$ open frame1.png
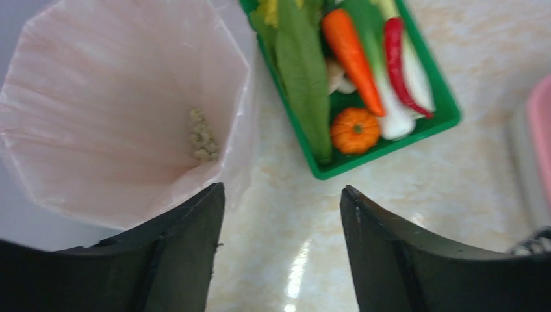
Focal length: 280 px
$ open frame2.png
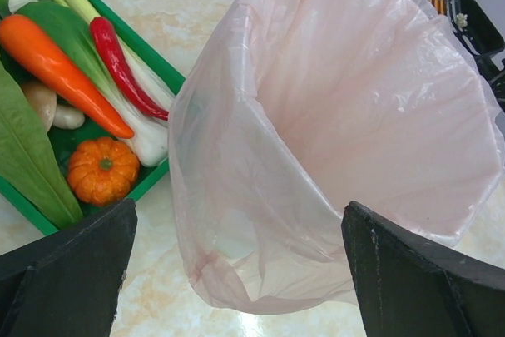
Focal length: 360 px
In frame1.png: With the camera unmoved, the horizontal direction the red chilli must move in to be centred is left.
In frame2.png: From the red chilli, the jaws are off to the right as seen in the photo.
